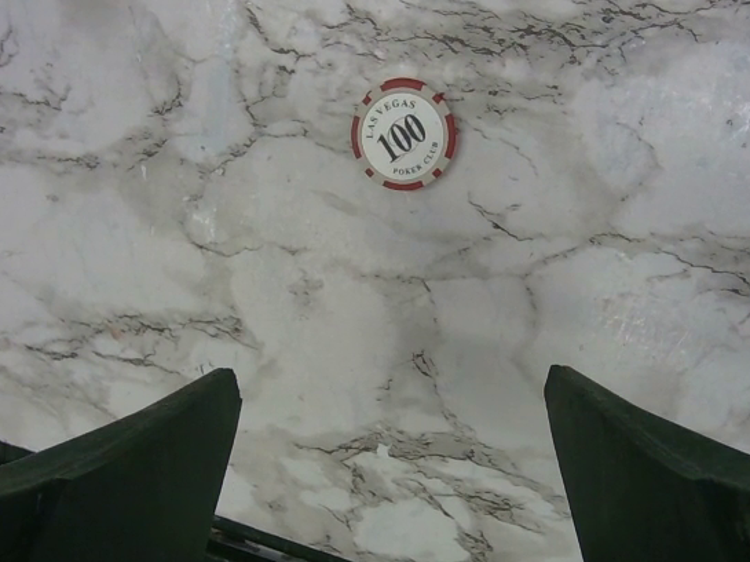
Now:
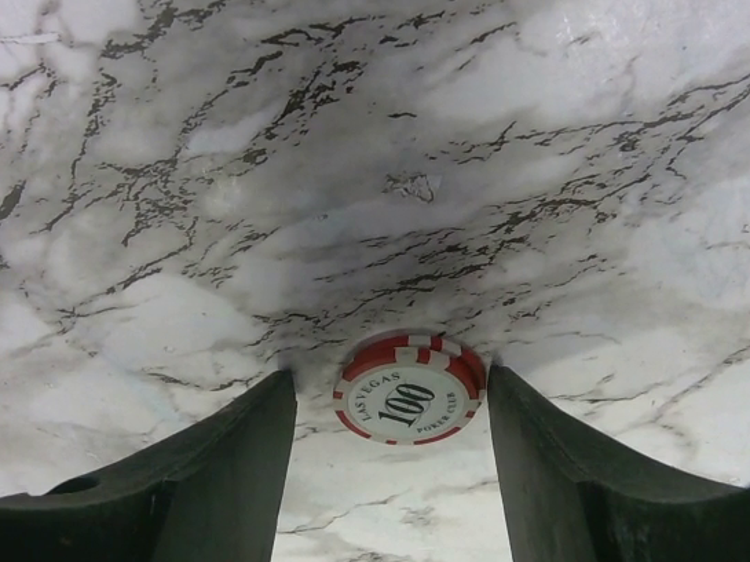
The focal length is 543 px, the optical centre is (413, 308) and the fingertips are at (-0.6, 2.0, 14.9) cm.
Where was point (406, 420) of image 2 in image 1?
[393, 154]
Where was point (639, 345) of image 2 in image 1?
[547, 185]
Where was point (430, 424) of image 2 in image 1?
[405, 168]
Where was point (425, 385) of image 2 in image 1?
[424, 124]
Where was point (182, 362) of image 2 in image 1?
[274, 12]
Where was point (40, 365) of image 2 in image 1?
out of view
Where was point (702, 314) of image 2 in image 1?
[593, 181]
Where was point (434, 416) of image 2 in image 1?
[412, 161]
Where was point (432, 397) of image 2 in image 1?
[422, 139]
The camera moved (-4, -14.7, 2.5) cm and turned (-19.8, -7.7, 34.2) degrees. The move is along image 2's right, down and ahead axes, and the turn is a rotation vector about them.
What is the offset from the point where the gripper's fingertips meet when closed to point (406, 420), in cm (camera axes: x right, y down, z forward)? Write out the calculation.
Match in image 1: (393, 154)
Lens distortion: small
Corrected for the turn = (393, 154) rotated by (19.8, 7.7, -34.2) degrees = (308, -42)
Shift in y = -42 - 420 = -462 px
Pixels from centre = -42 - 308 = -350 px
Depth = (focal length * move down - pixels from centre * move ahead) / shift = (543 * (-14.7) - (-350) * 2.5) / (-462) = (-7982.1 - (-875)) / (-462) = -7107.1 / (-462) = 15.4 cm
Right of the camera = (x - centre x) * depth / focal length = (406 - 413) * 15.4 / 543 = -0.2 cm
Down from the camera = (y - centre y) * depth / focal length = (420 - 308) * 15.4 / 543 = 3.2 cm
From the fingertips = (right, down, depth) - fingertips = (-0.2, 3.2, 15.4) - (-0.6, 2.0, 14.9) = (0.4, 1.2, 0.5) cm
Would closing now pinch that exact spot? maybe
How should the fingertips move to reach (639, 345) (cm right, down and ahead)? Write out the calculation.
Match in image 1: (547, 185)
Lens distortion: small
Corrected for the turn = (547, 185) rotated by (19.8, 7.7, -34.2) degrees = (478, -132)
Shift in y = -132 - 345 = -477 px
Pixels from centre = -132 - 308 = -440 px
Depth = (focal length * move down - pixels from centre * move ahead) / shift = (543 * (-14.7) - (-440) * 2.5) / (-477) = (-7982.1 - (-1100)) / (-477) = -6882.1 / (-477) = 14.4 cm
Right of the camera = (x - centre x) * depth / focal length = (639 - 413) * 14.4 / 543 = 6.0 cm
Down from the camera = (y - centre y) * depth / focal length = (345 - 308) * 14.4 / 543 = 1.0 cm
From the fingertips = (right, down, depth) - fingertips = (6.0, 1.0, 14.4) - (-0.6, 2.0, 14.9) = (6.6, -1.0, -0.5) cm
Would closing now pinch that exact spot? no
